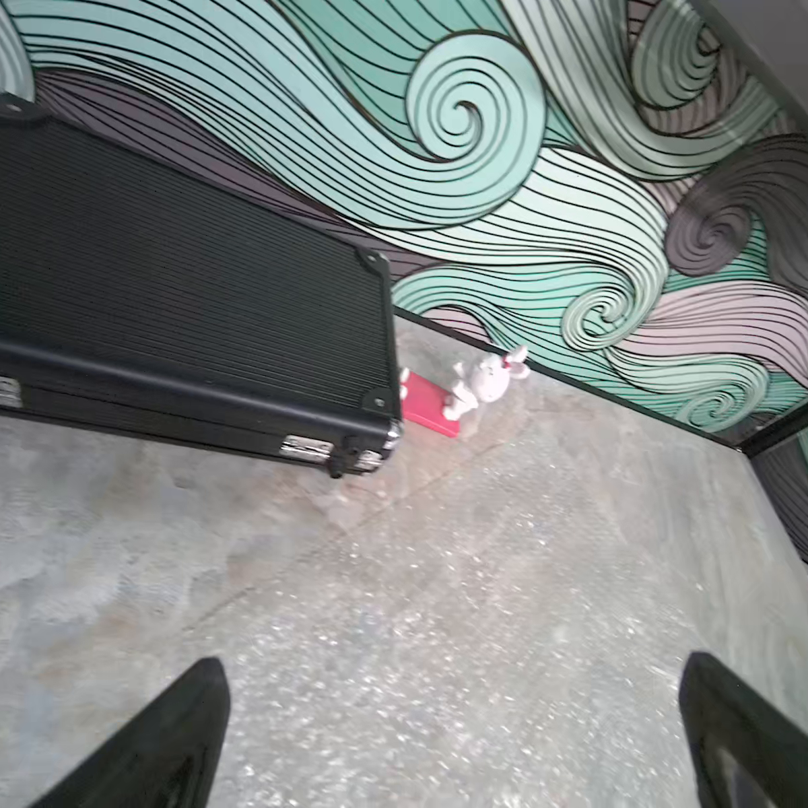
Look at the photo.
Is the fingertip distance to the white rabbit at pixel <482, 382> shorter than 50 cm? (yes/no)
yes
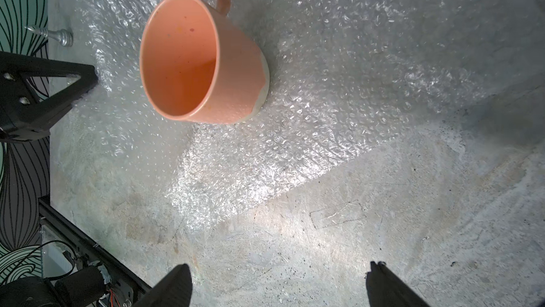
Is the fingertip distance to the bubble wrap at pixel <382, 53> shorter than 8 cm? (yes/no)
no
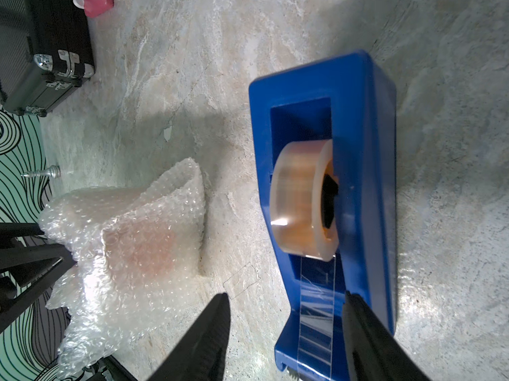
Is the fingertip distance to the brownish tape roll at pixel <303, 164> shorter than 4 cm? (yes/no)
no
